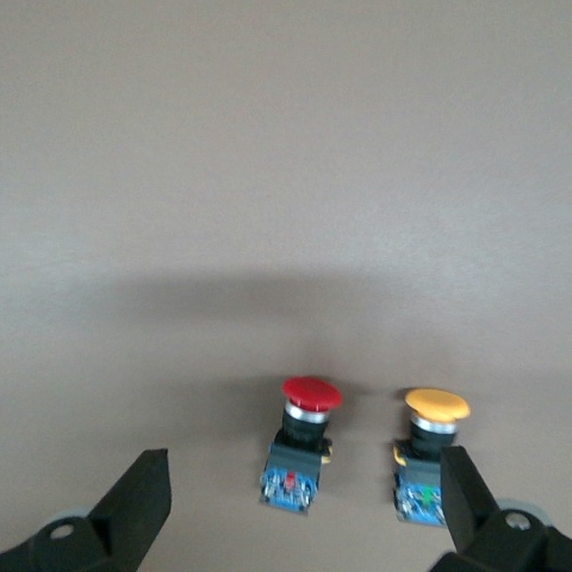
Prompt: How wide is the red-capped button from the gripper's point of view?
[a] 147 mm [b] 35 mm [c] 72 mm
Response: b

Prompt: If I'm looking through this camera, how far away is the red-capped button?
[a] 155 mm [b] 283 mm
Response: b

